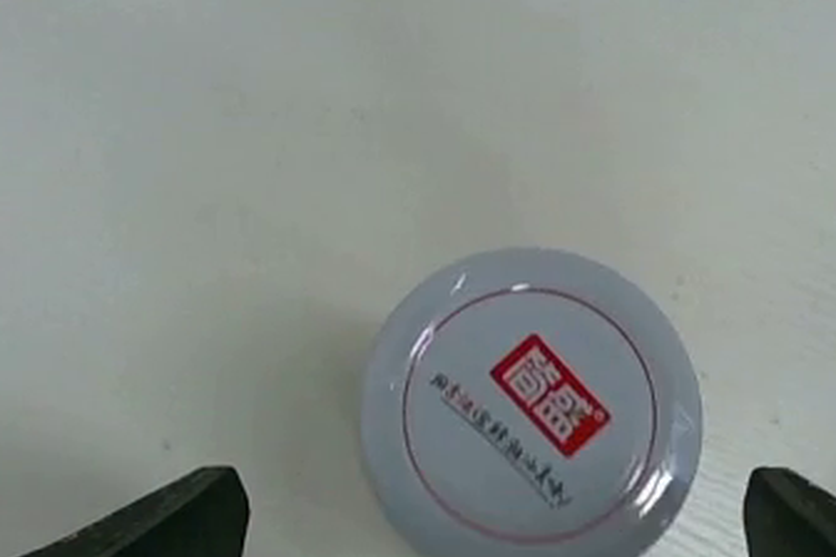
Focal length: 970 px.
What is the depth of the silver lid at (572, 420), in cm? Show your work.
Physical span ≈ 6.0 cm
Opposite edges: (362, 420), (700, 420)
Apparent span = 700 − 362 = 338 px
Distance from the camera = focal length × physical span ÷ apparent span = 970 × 6.0 ÷ 338 = 17.2 cm
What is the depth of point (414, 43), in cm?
27.9
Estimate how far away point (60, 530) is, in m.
0.247
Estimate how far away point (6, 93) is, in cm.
26.4
